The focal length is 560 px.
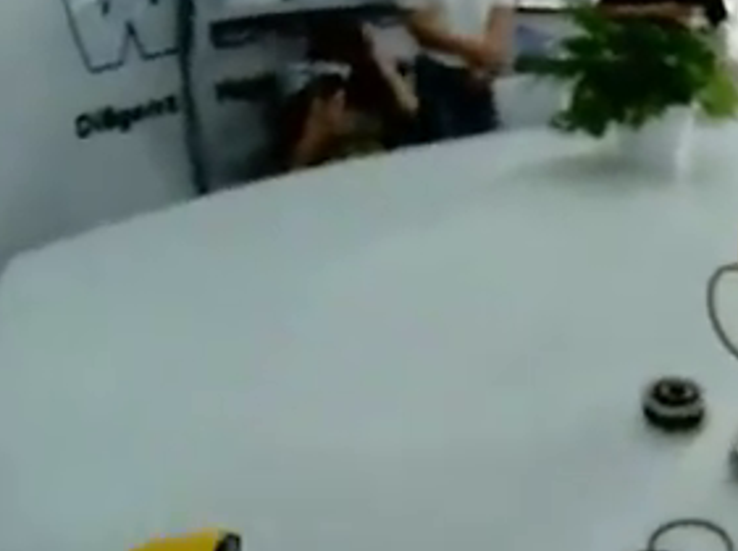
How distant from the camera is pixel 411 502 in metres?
0.298

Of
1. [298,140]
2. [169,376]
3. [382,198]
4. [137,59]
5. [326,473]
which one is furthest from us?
[137,59]

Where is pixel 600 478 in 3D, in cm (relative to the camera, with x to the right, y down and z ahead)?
(12.5, 11.8, 28.2)

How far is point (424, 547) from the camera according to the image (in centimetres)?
26.6

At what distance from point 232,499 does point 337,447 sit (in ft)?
0.259

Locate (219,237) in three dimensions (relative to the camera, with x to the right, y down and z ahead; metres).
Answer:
(-0.238, -0.058, 0.854)

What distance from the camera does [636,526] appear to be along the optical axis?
0.796ft

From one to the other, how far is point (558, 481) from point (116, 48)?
2.670 metres

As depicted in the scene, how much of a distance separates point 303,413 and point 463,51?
5.841 ft

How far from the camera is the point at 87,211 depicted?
2.429 metres

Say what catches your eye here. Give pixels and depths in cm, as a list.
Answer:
- white table [345, 423]: 37.8 cm

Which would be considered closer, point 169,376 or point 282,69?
point 169,376

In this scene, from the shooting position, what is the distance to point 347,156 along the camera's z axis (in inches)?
75.56

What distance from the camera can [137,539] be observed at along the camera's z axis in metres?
0.297

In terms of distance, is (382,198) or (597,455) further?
(382,198)

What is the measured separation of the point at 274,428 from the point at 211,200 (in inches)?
31.78

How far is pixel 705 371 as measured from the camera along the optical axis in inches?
13.70

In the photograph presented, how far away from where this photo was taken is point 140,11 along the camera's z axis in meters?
2.279
